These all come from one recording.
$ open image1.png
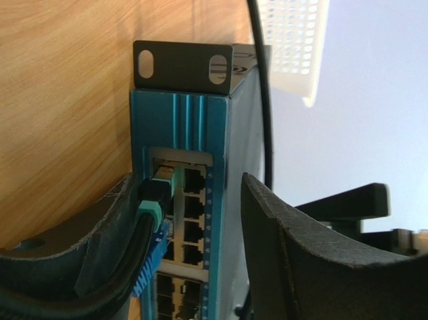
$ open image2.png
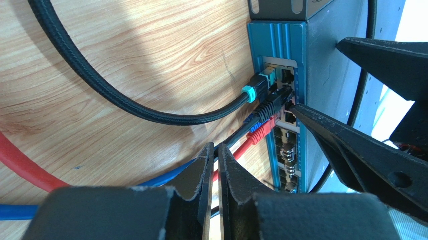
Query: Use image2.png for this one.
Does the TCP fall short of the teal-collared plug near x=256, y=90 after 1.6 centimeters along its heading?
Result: yes
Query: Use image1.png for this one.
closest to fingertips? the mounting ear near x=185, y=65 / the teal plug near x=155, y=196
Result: The teal plug is closer.
